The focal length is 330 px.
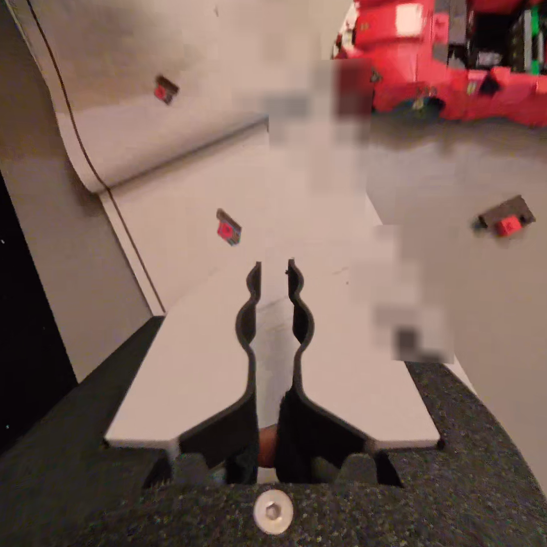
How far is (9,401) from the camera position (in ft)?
0.539

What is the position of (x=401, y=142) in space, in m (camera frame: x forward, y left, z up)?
(0.180, -0.070, 0.071)

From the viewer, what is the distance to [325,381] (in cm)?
7.5

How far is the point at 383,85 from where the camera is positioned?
6.34 inches

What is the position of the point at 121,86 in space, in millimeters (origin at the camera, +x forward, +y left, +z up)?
(170, 76, 93)

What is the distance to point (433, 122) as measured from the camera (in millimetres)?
182

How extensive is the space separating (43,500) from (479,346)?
0.586 ft

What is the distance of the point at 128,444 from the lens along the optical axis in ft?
0.204

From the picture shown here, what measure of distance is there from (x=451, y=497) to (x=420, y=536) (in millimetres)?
12

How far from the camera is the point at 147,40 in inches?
7.09

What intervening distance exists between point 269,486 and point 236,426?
0.77 inches

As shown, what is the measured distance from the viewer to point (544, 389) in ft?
0.523

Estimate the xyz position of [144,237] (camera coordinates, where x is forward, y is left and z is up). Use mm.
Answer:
(174, 67, 18)

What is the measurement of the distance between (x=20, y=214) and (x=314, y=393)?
185 millimetres

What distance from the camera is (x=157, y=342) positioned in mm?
85

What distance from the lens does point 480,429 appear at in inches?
2.53

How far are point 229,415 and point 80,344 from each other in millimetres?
133
